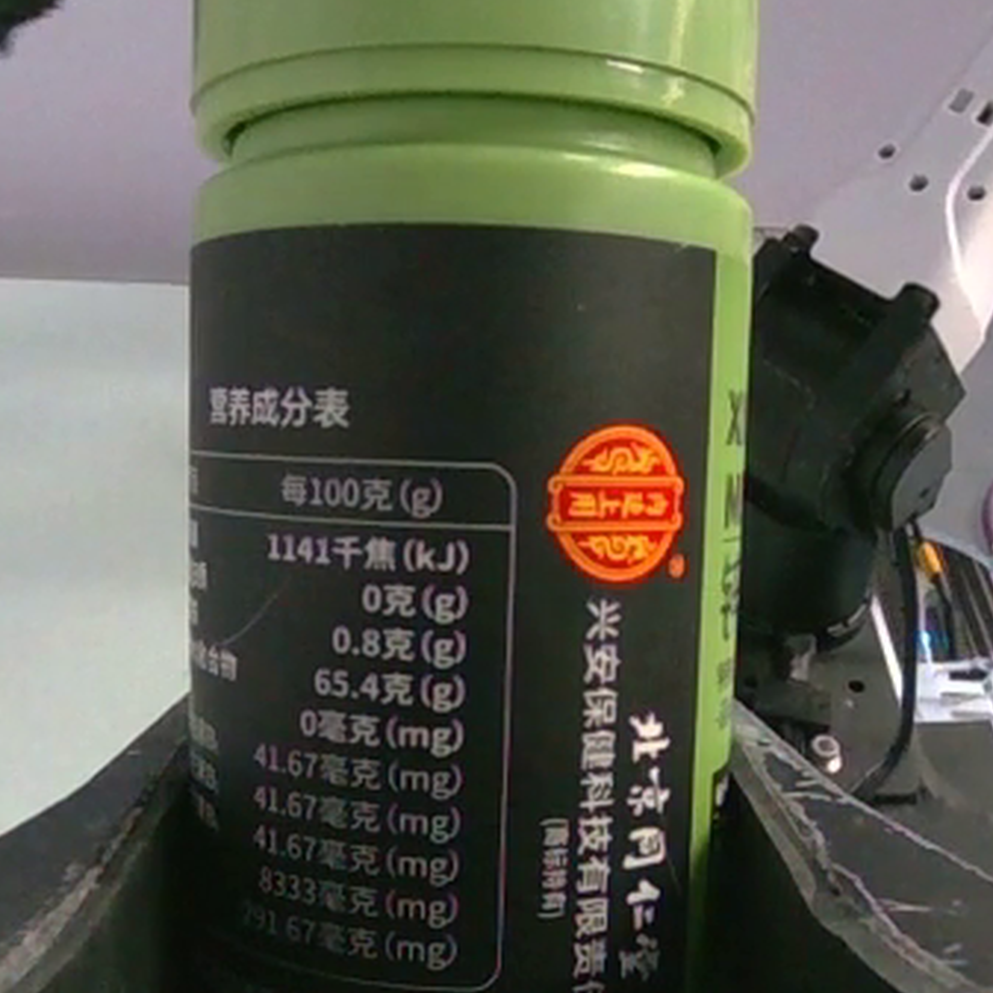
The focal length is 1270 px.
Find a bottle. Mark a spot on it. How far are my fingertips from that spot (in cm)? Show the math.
Where the fingertips would meet: pixel (472, 724), depth ≈ 14.9 cm
Bottle: pixel (472, 60), depth ≈ 9.3 cm
Forward = object depth - fingertip depth = 9.3 - 14.9 = -5.6 cm
Right of the fingertips ≈ 0.1 cm
Down from the fingertips ≈ -5.6 cm
Total distance = √(forward² + right² + down²) = √((-5.6)² + 0.1² + (-5.6)²) = 7.9 cm
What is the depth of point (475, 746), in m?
0.10
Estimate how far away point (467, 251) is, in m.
0.09
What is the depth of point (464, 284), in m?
0.09
